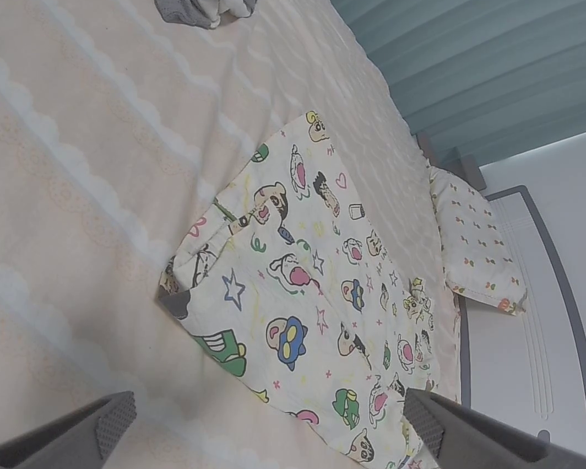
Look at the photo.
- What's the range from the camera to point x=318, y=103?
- 0.462 metres.
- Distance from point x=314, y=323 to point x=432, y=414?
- 0.191 metres.
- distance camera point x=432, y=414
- 0.073 metres.
